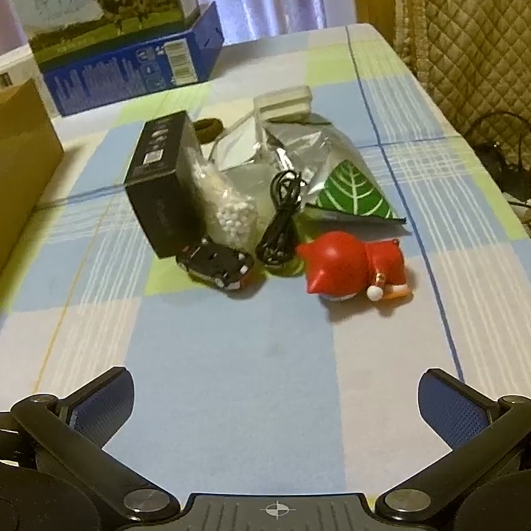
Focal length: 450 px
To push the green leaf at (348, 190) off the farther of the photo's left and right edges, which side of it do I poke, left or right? right
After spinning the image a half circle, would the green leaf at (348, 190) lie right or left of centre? left
